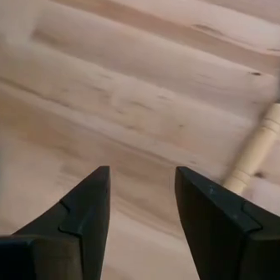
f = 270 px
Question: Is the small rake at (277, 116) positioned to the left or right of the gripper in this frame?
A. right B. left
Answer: A.

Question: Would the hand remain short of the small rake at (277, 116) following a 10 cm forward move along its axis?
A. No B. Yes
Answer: B.

